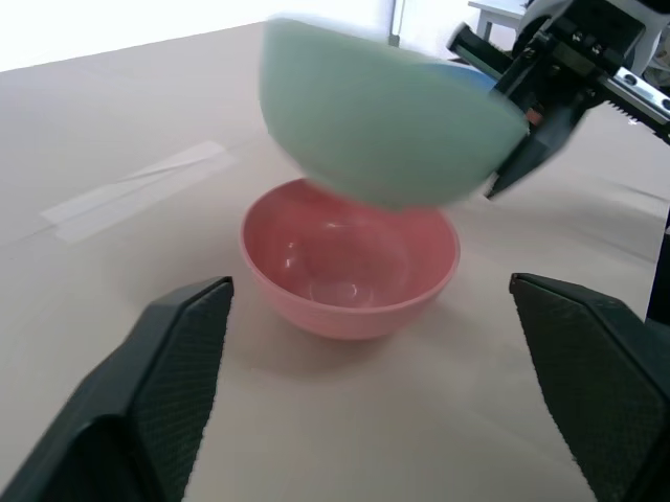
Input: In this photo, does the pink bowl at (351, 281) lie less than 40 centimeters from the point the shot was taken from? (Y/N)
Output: Y
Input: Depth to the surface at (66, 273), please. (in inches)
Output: 11.4 inches.
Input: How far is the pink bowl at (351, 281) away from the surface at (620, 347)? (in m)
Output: About 0.225 meters apart.
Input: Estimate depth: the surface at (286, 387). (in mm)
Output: Approximately 228 millimeters.
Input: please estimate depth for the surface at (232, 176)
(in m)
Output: Maybe 0.401 meters.
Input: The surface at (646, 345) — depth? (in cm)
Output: The camera is 6.4 centimeters from the surface at (646, 345).
